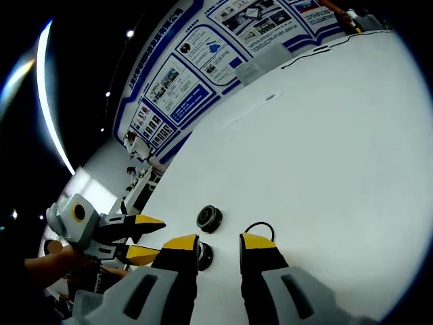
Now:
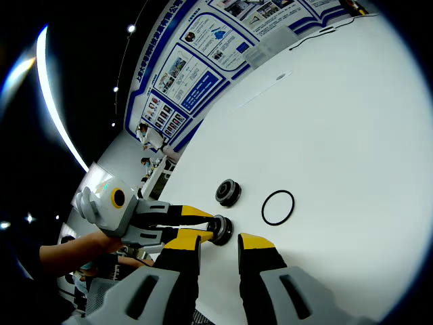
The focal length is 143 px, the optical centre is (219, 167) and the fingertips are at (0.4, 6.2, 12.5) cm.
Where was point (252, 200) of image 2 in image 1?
[234, 227]
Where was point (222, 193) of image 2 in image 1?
[203, 219]
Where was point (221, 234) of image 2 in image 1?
[201, 260]
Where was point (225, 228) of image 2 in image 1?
[205, 254]
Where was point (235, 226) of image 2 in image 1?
[216, 252]
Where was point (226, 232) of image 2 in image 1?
[206, 258]
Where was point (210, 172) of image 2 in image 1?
[193, 193]
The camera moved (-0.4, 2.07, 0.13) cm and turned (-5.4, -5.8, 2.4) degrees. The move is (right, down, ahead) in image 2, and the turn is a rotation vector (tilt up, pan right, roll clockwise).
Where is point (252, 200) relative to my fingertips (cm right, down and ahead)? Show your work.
In image 1: (234, 227)
Lens distortion: too large to triangulate
Depth by eye ≈ 19.1 cm
Right of the camera ≈ 4.6 cm
Down from the camera ≈ 4.5 cm
From the fingertips = (right, down, depth) - fingertips = (4.6, 4.5, 19.1) - (0.4, 6.2, 12.5) = (4.2, -1.7, 6.6) cm
Between the fingers? no
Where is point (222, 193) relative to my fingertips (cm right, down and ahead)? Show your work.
In image 1: (203, 219)
Lens distortion: too large to triangulate
Depth by eye ≈ 22.0 cm
Right of the camera ≈ 0.6 cm
Down from the camera ≈ 3.9 cm
From the fingertips = (right, down, depth) - fingertips = (0.6, 3.9, 22.0) - (0.4, 6.2, 12.5) = (0.2, -2.3, 9.5) cm
Between the fingers? no
